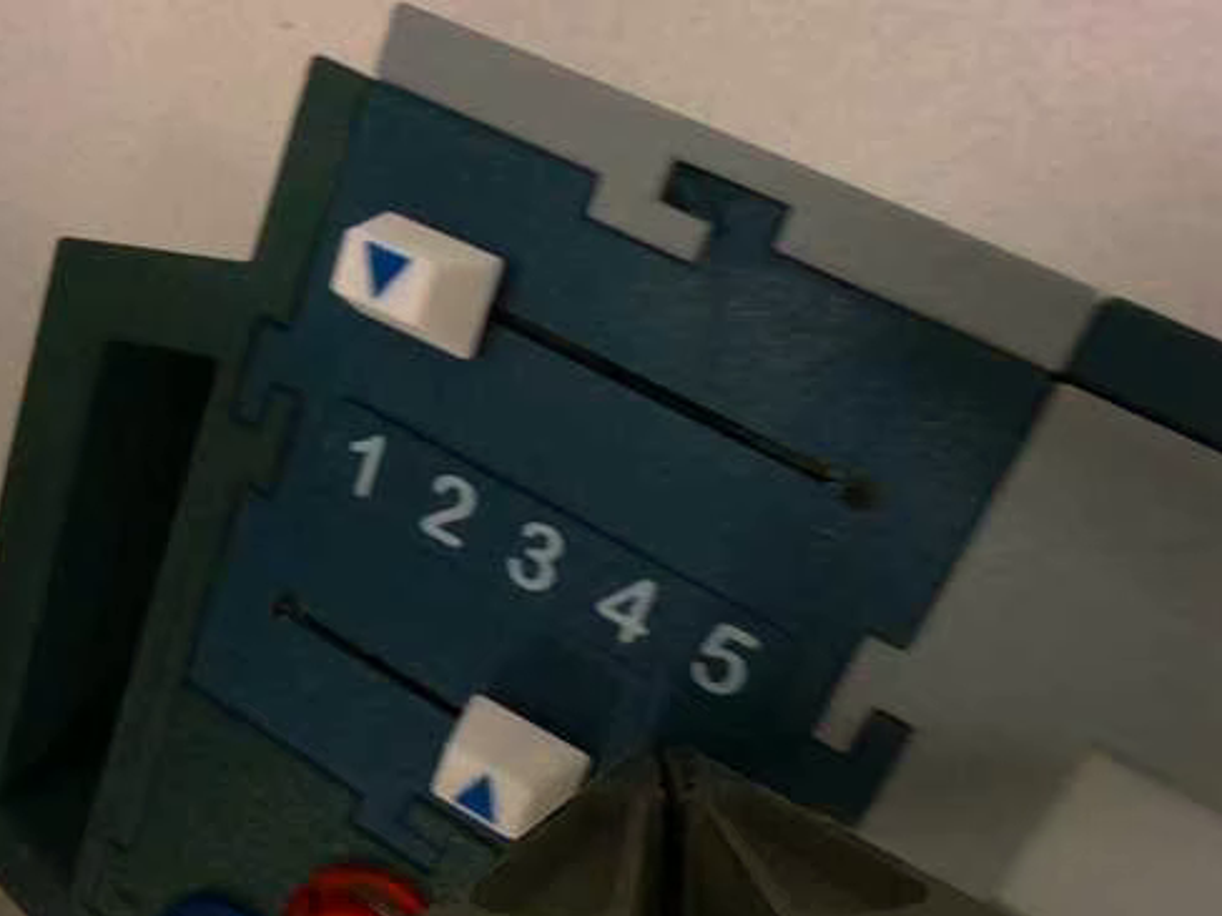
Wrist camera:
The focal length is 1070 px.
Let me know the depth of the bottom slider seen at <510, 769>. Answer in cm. 14.3 centimeters
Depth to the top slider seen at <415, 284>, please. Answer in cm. 13.3 centimeters
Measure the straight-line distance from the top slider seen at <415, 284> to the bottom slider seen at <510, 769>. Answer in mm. 64 millimeters
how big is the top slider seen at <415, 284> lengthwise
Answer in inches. 0.8 inches
